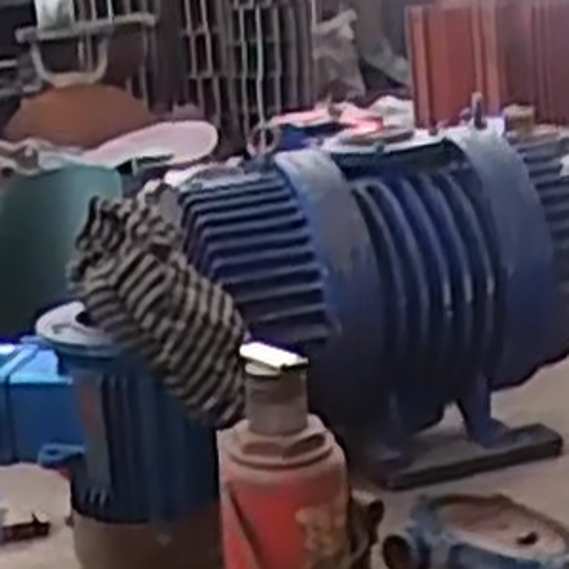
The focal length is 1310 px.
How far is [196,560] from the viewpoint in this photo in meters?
1.495

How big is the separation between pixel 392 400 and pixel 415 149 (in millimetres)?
343

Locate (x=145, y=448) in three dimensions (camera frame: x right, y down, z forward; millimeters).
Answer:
(-157, 186, 1478)

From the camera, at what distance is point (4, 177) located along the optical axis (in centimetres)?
230.0

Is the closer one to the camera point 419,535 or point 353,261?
point 419,535

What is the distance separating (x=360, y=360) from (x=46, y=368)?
0.424m

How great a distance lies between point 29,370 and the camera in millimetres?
1537

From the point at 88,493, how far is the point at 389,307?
1.518ft

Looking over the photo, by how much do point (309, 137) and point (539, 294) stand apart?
380mm

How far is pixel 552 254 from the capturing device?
69.94 inches

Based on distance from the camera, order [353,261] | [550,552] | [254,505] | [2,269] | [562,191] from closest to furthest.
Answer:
[254,505] → [550,552] → [353,261] → [562,191] → [2,269]

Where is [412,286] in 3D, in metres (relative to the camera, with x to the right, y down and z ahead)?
(0.163, 0.003, 1.709)

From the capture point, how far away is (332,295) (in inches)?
66.27

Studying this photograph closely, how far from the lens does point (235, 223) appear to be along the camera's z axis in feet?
5.696

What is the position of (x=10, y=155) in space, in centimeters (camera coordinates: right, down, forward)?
(-48.3, -22.9, 228.6)

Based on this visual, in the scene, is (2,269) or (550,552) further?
(2,269)

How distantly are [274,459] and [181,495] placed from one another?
0.231 m

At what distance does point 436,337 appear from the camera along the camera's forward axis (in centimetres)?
173.5

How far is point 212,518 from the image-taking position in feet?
4.828

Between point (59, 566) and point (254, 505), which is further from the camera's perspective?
point (59, 566)

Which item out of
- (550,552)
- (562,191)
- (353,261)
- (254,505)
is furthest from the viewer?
(562,191)

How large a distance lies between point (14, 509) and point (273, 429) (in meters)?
0.548

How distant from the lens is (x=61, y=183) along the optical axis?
225.4 centimetres
